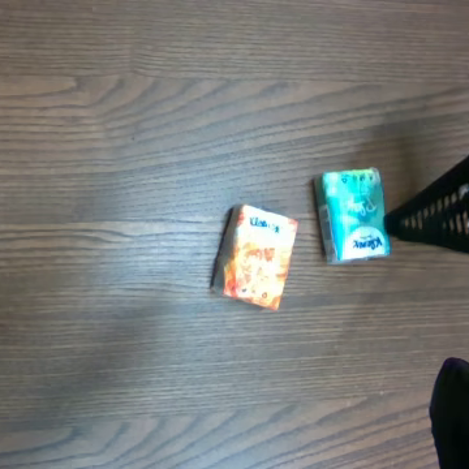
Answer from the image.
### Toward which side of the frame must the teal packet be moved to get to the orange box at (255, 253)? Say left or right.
left

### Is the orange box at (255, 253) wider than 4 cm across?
yes

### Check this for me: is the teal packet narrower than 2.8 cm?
no

